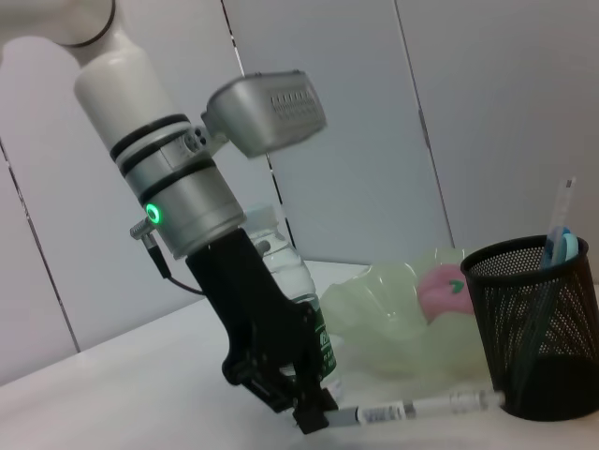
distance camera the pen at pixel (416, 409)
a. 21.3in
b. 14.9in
b. 14.9in
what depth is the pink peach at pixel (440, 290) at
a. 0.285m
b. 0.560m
b. 0.560m
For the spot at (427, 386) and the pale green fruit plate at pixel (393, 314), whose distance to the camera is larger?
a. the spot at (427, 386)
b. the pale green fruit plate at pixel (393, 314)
b. the pale green fruit plate at pixel (393, 314)
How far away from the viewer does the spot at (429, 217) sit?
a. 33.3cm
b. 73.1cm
b. 73.1cm
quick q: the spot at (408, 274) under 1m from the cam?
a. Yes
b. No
a. Yes
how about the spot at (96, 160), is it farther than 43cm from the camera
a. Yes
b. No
a. Yes
